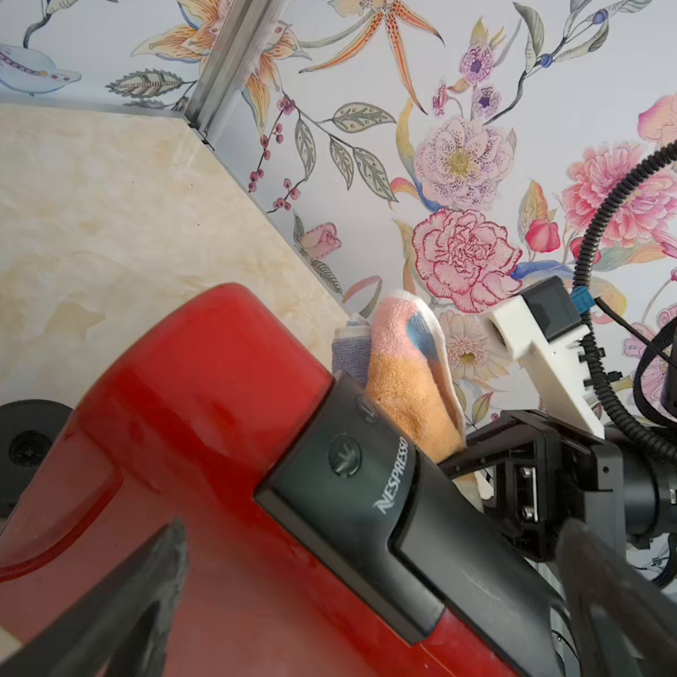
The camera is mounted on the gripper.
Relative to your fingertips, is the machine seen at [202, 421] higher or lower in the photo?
higher

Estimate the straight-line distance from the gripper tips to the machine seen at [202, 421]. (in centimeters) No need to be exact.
approximately 6 centimeters

